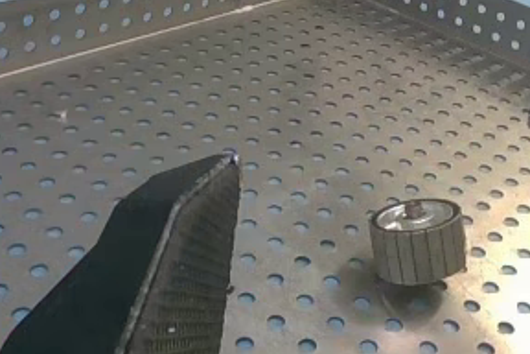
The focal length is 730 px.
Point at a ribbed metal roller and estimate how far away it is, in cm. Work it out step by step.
Location: (418, 235)
Edges: (372, 242), (464, 242)
Size in pixels = 464 - 372 = 92 px
True size ≈ 3.2 cm
Distance from the camera = focal length × true size / size in pixels = 730 × 3.2 / 92 = 25.4 cm
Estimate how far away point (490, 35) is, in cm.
46.0
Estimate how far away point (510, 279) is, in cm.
27.6
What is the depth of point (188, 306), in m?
0.081
